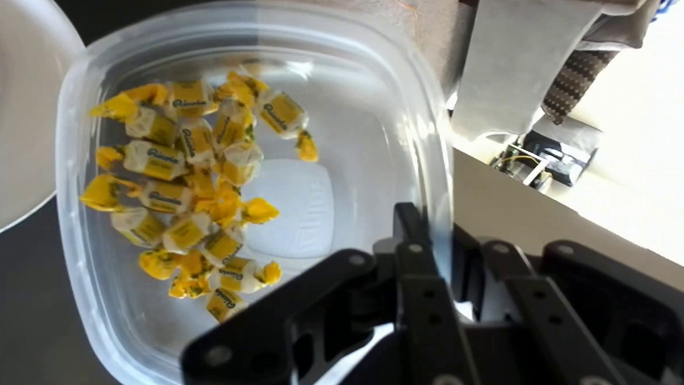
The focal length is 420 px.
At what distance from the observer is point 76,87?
0.17m

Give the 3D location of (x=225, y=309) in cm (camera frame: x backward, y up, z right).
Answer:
(-20.1, -5.6, -5.6)

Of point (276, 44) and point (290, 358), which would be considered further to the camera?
point (276, 44)

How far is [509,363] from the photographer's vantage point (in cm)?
8.4

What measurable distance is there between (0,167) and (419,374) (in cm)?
27.8

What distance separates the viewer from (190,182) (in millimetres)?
187

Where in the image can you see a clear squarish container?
(356,132)

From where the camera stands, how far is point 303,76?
189 mm

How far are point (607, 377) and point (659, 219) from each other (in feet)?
7.30

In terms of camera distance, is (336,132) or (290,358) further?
(336,132)

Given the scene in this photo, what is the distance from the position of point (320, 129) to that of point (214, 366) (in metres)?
0.14

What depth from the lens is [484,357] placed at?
0.09m

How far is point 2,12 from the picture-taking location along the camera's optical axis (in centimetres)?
22.6

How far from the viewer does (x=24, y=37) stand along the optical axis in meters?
0.23

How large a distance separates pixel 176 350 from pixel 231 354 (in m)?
0.15

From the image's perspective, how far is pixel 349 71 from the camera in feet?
0.59

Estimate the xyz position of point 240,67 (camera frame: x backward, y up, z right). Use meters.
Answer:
(-0.188, 0.056, -0.045)

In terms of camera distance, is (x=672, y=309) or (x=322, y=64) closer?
(x=672, y=309)
